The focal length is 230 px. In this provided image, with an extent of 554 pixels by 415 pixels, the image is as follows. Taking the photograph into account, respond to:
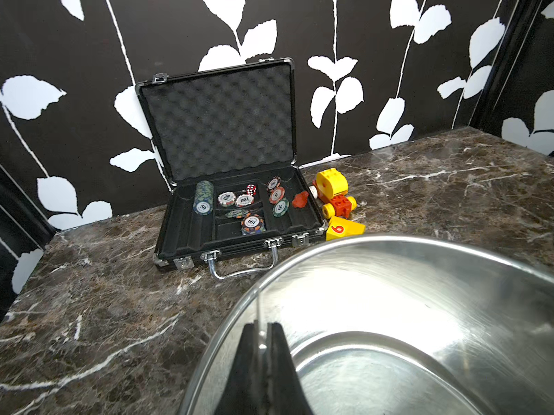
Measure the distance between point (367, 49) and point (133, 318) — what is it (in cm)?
66.7

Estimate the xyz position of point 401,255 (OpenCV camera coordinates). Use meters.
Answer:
(0.098, 0.035, 0.193)

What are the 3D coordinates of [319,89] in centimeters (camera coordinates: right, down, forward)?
(9.7, -26.0, 54.4)

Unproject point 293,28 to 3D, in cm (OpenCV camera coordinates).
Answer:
(3.3, -33.6, 46.0)

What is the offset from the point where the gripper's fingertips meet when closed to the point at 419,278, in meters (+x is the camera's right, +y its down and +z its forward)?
(0.119, 0.005, 0.099)

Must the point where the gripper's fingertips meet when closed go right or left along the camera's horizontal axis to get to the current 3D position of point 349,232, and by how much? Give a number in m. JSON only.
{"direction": "right", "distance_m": 0.129}

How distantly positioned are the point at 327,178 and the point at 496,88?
0.617 metres

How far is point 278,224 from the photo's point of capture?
0.430m

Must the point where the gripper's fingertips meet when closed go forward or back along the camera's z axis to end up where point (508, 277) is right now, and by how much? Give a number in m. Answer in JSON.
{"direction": "forward", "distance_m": 0.065}

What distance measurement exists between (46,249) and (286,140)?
0.550 metres

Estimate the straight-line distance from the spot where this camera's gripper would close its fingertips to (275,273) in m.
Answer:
0.092

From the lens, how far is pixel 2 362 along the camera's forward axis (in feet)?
0.991

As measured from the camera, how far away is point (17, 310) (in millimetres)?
359

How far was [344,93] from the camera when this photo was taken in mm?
569

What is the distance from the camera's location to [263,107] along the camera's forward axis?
47.4 cm

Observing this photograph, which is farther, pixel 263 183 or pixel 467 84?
pixel 467 84

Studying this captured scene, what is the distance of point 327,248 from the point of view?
19.7cm

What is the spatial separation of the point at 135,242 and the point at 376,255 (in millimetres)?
446

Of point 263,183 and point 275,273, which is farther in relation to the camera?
point 263,183

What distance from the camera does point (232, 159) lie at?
0.525 meters

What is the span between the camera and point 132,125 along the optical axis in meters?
0.461

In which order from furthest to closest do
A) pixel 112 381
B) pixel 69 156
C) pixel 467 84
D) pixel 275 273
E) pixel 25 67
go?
pixel 467 84 > pixel 69 156 > pixel 25 67 > pixel 112 381 > pixel 275 273

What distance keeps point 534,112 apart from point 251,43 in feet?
2.395

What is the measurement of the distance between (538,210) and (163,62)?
2.358ft

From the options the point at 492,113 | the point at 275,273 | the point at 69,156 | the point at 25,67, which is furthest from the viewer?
the point at 492,113

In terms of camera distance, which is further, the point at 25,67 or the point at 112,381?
the point at 25,67

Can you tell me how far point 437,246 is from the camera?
179mm
